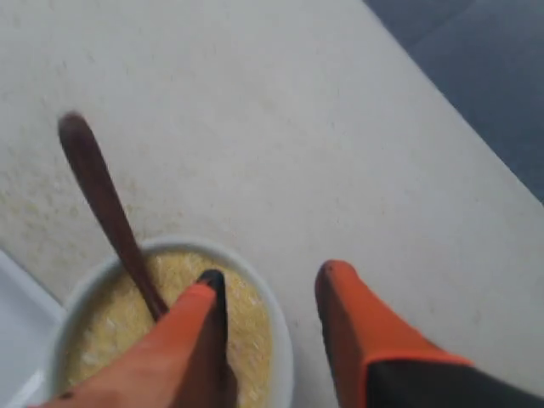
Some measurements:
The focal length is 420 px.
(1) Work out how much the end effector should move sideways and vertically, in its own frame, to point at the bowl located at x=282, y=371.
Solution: Right 0.6 cm, then down 10.9 cm
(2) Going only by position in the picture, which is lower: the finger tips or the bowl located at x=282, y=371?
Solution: The bowl located at x=282, y=371
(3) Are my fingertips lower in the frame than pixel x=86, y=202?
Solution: Yes
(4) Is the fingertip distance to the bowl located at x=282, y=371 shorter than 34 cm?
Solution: Yes
